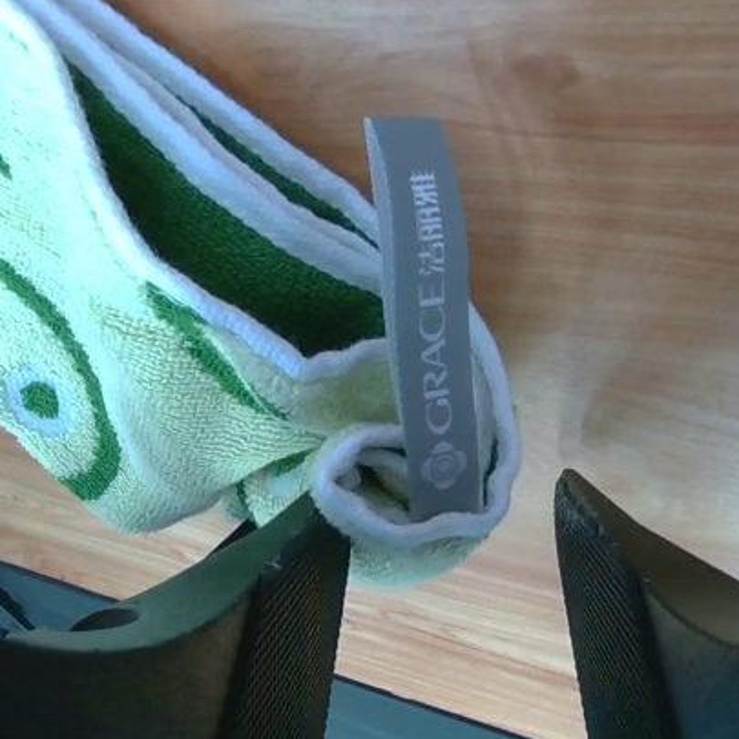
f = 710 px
Can you estimate how wide the grey tag actually is? No need to be exact.
1 cm

How long does the grey tag measure from end to end?
(a) 11 cm
(b) 6 cm
(c) 2 cm
(d) 3 cm
(b) 6 cm

How far is the towel at pixel x=141, y=281 located from the grey tag at pixel x=413, y=168?
(a) 3 cm
(b) 2 cm
(c) 5 cm
(d) 10 cm
(c) 5 cm

